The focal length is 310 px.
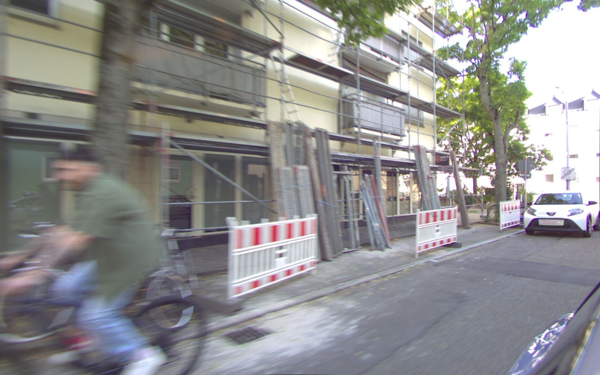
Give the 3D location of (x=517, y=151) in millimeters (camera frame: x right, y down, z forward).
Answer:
(15934, -2261, 22364)

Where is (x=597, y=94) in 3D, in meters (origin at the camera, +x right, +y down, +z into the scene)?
(37.67, -10.77, 38.83)

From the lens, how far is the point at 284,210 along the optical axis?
6.35 metres

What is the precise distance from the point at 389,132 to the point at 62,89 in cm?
1109

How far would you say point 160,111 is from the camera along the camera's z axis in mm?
6585

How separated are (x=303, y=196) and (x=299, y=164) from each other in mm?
652

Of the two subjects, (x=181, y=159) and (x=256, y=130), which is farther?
(x=256, y=130)

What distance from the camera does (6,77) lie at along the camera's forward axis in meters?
4.56

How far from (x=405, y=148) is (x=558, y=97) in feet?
141

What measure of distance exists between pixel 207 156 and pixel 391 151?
8.12 meters

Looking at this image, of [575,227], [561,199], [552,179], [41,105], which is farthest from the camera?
[552,179]

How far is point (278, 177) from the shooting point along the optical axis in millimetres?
6499

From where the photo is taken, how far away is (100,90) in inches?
149

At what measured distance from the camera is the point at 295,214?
638 cm

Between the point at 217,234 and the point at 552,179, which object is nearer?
the point at 217,234

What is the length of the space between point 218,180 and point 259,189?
1262mm

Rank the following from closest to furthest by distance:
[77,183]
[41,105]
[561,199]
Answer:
[77,183]
[41,105]
[561,199]

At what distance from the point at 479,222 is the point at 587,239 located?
4.69 m

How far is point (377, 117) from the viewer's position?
36.4 feet

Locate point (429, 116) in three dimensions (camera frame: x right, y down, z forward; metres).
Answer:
(6.60, -3.19, 15.27)

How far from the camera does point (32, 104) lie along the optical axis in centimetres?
559

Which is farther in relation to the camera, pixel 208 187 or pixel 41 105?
pixel 208 187

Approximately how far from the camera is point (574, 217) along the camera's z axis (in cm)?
983
